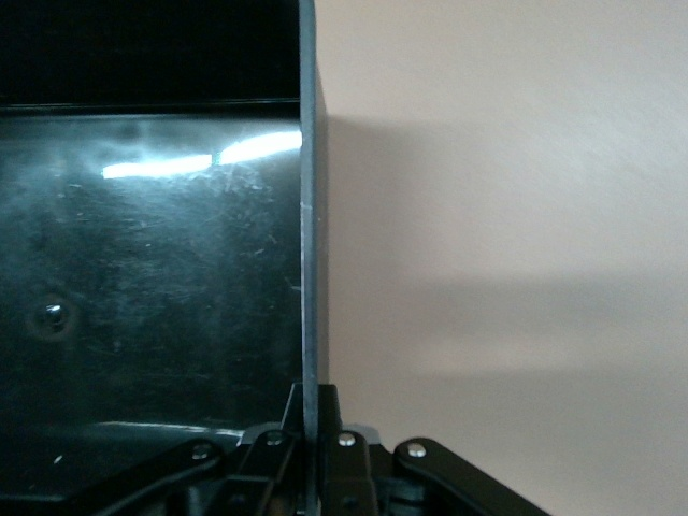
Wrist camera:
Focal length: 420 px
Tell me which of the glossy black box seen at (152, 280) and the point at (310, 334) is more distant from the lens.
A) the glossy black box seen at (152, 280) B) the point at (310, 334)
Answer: A)
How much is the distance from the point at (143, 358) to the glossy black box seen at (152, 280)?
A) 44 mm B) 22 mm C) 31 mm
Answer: A)
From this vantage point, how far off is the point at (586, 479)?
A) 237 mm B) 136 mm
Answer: A)
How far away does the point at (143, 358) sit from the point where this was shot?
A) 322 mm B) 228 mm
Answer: B)
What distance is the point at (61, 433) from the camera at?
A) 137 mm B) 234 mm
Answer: B)
